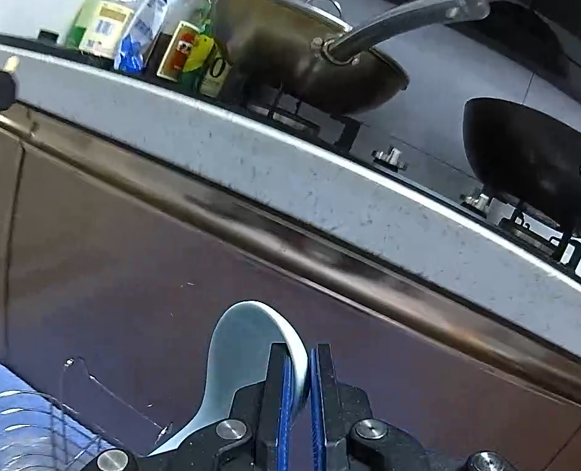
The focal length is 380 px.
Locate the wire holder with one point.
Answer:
(26, 447)

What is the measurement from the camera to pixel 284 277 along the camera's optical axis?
25.1 cm

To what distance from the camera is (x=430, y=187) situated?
0.76 meters

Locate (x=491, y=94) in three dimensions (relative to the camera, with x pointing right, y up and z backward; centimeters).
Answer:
(42.4, 30.6, -69.1)

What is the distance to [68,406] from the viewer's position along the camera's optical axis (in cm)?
33.0

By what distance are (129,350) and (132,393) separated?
4.6cm

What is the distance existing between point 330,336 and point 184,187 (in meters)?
0.14

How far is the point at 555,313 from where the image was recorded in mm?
208

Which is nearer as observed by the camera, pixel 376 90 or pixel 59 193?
pixel 59 193

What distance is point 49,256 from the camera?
0.30m

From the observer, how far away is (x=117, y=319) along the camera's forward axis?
0.29 metres

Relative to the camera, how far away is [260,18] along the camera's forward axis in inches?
16.62

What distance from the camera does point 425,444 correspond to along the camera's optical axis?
0.834ft

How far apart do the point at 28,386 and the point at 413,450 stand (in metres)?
0.44

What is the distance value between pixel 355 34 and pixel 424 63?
0.45 m

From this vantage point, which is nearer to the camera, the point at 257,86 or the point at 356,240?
the point at 356,240

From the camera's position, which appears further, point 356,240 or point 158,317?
point 158,317

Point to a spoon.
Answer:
[246, 360]

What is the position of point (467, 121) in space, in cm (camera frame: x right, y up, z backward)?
(25.6, 17.0, -49.7)
